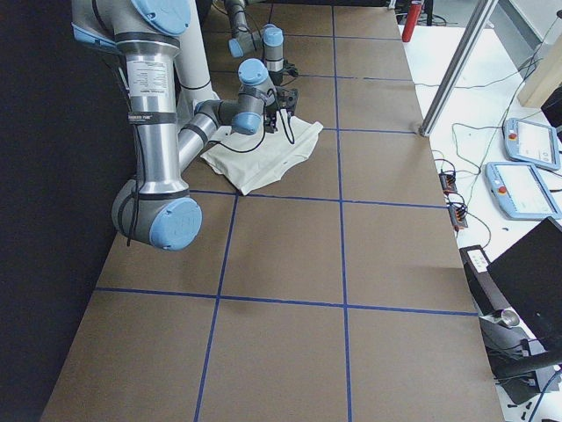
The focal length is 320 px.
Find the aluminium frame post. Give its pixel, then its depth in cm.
(474, 27), 104.6 cm
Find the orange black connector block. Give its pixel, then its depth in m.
(448, 181), 1.374 m
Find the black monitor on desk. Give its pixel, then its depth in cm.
(528, 273), 86.8 cm
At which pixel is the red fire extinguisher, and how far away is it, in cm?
(413, 14), 196.1 cm
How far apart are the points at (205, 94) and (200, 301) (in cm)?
80.5
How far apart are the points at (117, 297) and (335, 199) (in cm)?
81.6
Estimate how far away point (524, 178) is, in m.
1.41
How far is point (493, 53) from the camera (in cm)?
202.5
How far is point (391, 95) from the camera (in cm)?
161.0
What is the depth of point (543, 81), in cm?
160.3
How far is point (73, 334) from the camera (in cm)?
97.3
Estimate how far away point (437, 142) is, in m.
1.56
